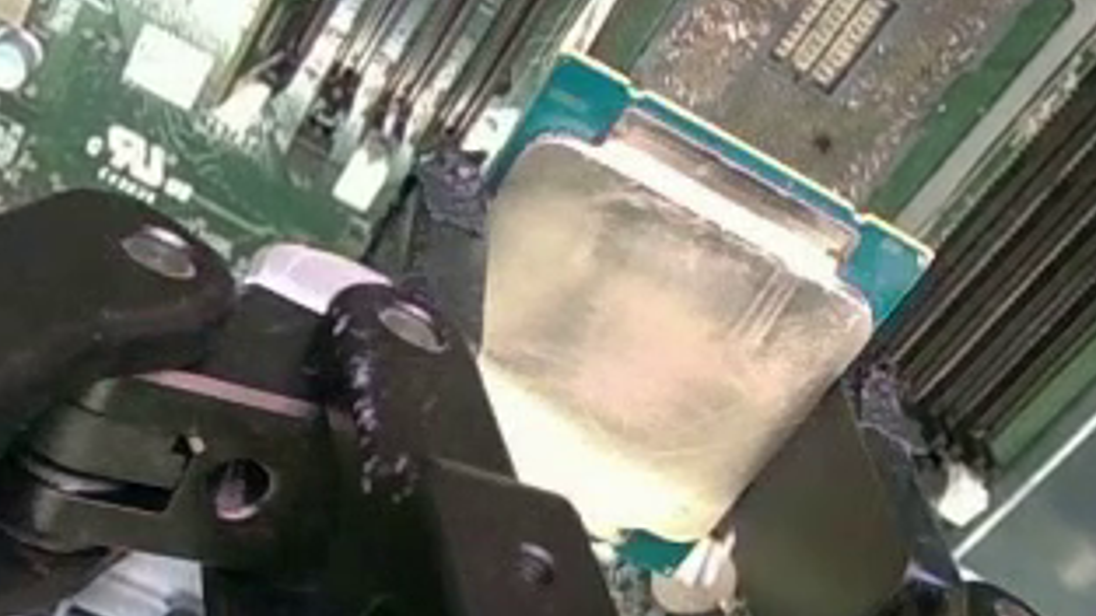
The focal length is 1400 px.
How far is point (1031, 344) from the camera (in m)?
0.274
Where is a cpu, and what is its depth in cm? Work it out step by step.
Position in the image: (674, 295)
Edge pixels: (485, 224), (803, 415)
Size in pixels = √((803 − 485)² + (415 − 224)²) = 371 px
Actual size ≈ 4.1 cm
Distance = focal length × actual size / size in pixels = 1400 × 4.1 / 371 = 15.5 cm
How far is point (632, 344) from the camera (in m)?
0.148
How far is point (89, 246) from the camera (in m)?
0.100
